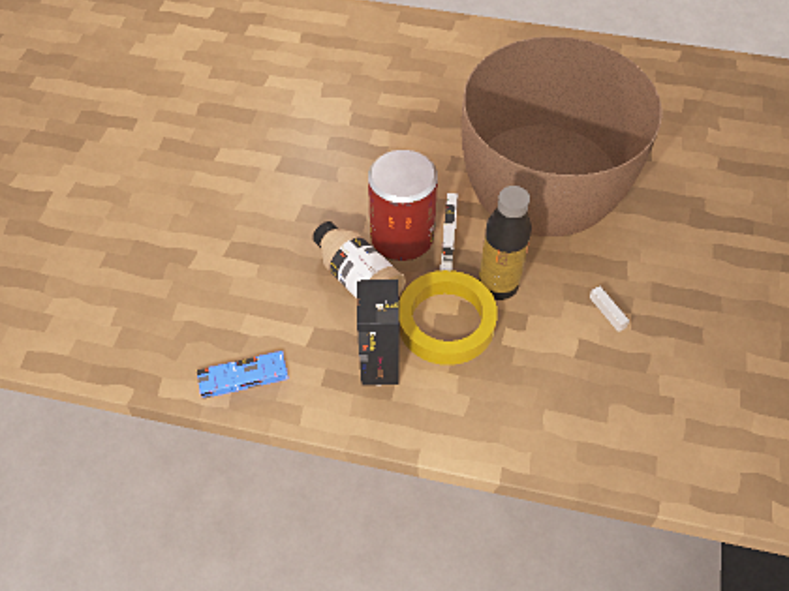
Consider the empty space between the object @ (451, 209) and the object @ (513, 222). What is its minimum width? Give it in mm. 31
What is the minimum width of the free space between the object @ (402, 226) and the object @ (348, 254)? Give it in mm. 13
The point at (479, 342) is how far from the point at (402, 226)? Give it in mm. 150
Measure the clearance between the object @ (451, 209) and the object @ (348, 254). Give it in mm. 45
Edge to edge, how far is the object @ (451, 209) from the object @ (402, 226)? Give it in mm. 11
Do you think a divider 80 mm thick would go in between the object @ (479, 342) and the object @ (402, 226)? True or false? False.
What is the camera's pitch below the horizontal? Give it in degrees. 56
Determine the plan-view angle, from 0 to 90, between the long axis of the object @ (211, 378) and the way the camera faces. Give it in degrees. 75
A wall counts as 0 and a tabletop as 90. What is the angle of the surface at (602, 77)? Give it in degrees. 4
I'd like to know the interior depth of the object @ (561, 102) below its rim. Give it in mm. 120
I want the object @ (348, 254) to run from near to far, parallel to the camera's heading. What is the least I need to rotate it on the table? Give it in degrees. 41
